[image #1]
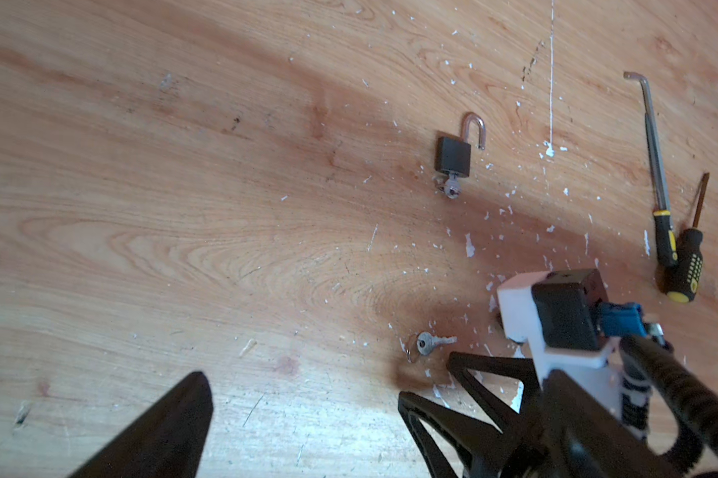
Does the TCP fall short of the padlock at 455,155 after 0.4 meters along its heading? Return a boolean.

false

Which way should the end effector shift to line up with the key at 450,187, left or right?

That's right.

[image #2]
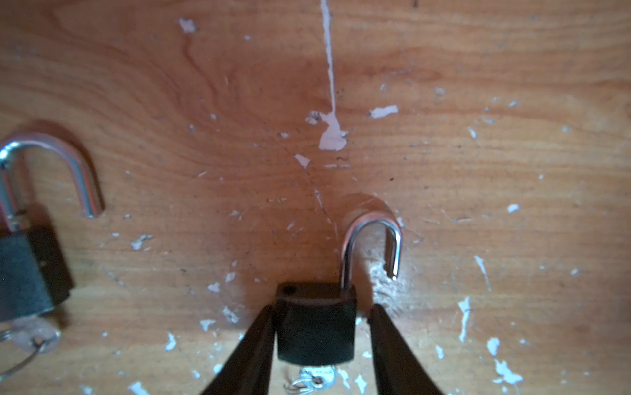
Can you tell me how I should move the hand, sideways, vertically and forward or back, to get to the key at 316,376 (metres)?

0.001 meters left, 0.034 meters down and 0.004 meters back.

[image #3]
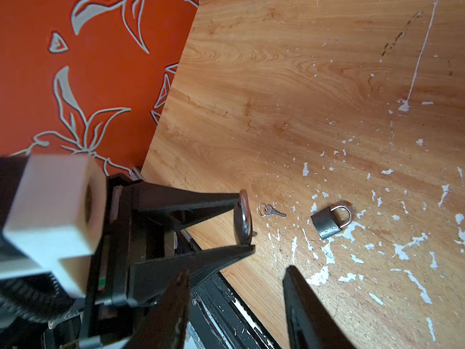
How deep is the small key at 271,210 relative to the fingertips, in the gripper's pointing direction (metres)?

0.209 meters more.

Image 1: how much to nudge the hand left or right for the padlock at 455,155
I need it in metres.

Probably 0.075 meters right.

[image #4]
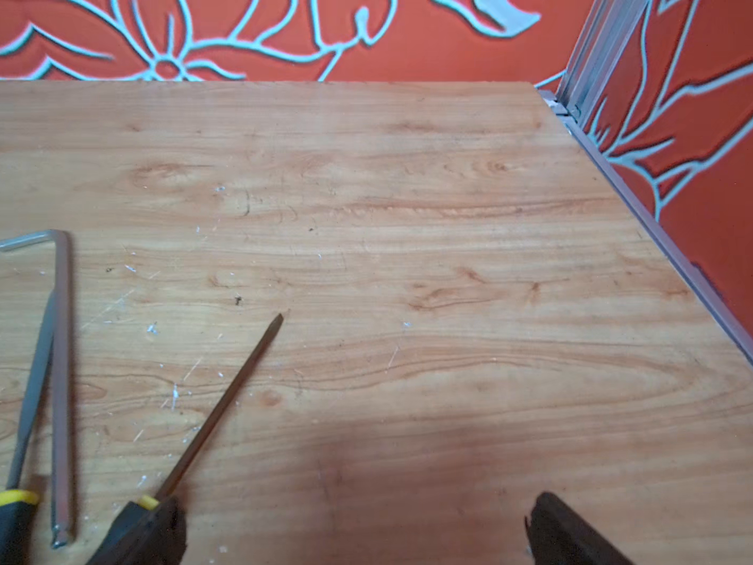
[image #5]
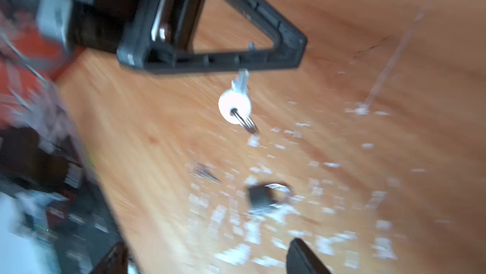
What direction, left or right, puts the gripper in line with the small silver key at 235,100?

Right, I think.

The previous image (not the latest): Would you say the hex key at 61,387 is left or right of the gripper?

Pretty sure it's left.

